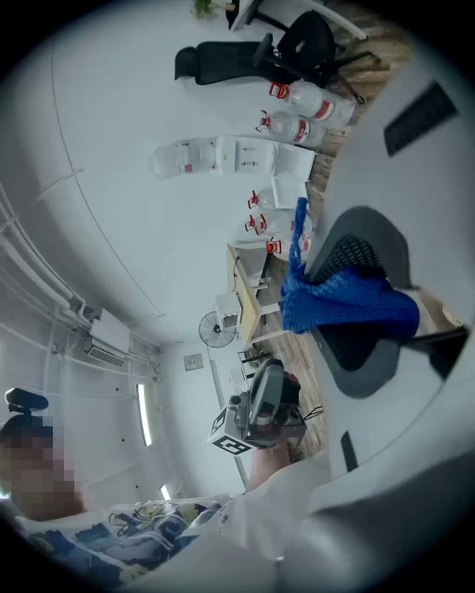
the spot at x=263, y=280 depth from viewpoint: 2.69 meters.
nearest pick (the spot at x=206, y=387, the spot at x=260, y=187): The spot at x=260, y=187.
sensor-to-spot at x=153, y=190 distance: 1.05 meters.
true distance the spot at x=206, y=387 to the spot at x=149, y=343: 2.16 meters.
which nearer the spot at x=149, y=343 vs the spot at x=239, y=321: The spot at x=239, y=321.
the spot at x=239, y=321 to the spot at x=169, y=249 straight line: 1.30 meters.
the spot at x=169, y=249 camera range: 1.65 meters.
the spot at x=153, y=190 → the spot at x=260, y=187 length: 1.10 meters.
